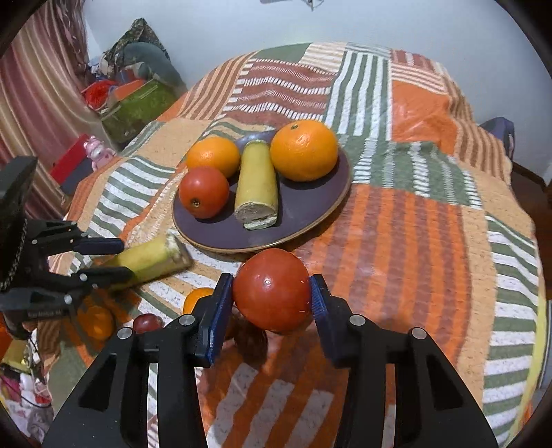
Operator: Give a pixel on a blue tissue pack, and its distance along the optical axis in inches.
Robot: blue tissue pack not visible
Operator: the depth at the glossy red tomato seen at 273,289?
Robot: about 3.9 inches
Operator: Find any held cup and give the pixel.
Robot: not in frame
